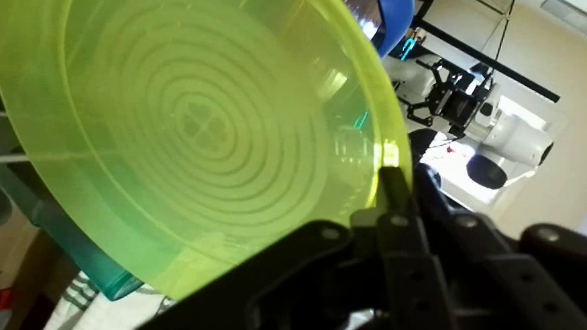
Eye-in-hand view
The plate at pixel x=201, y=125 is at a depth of 210mm.
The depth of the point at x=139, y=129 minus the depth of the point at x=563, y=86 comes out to -3620mm.
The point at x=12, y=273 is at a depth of 559mm.
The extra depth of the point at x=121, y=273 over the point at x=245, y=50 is 166mm.
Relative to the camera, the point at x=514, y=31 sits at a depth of 3909mm.
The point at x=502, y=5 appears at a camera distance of 3883mm.
